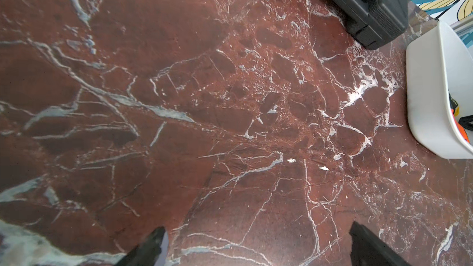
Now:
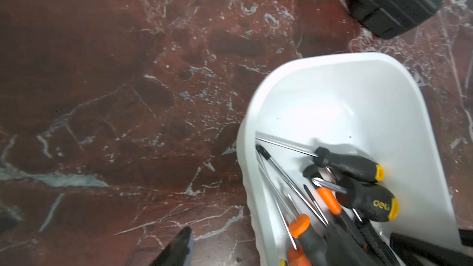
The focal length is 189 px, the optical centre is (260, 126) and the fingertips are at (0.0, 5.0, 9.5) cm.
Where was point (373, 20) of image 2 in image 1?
[362, 34]
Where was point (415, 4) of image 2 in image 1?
[391, 24]
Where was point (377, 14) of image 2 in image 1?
[366, 29]
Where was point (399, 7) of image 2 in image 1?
[381, 25]
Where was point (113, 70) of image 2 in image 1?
[197, 43]
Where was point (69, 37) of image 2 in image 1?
[170, 16]
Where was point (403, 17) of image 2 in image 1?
[383, 33]
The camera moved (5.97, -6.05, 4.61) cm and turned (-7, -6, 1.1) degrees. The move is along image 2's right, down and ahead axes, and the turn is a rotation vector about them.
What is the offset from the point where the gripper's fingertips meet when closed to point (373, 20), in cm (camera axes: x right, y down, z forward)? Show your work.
Match in image 1: (362, 34)
Lens distortion: small, but non-square pixels can throw off triangulation
Depth ~ 21.8 cm
Right of the camera ~ 13.0 cm
Down from the camera ~ -11.5 cm
Offset = (right, down, depth) - fingertips = (13.0, -11.5, 21.8) - (0.0, 5.0, 9.5) = (13.0, -16.5, 12.3) cm
If I closed now, would that point be between the fingertips? no
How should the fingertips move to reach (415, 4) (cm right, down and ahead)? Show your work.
Match in image 1: (391, 24)
Lens distortion: small, but non-square pixels can throw off triangulation
Depth ~ 19.3 cm
Right of the camera ~ 15.9 cm
Down from the camera ~ -11.7 cm
Offset = (right, down, depth) - fingertips = (15.9, -11.7, 19.3) - (0.0, 5.0, 9.5) = (15.9, -16.7, 9.8) cm
If I closed now, would that point be between the fingertips? no
